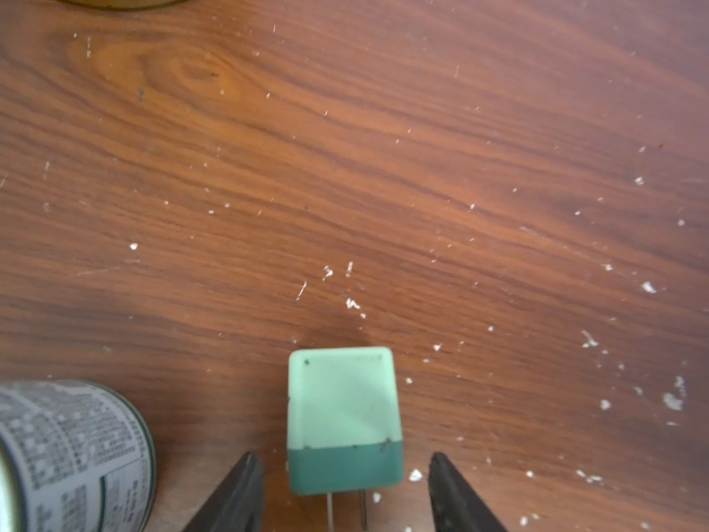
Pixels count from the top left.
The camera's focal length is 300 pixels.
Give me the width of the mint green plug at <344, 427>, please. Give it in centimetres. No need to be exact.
4 centimetres
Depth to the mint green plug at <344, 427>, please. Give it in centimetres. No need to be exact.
10 centimetres
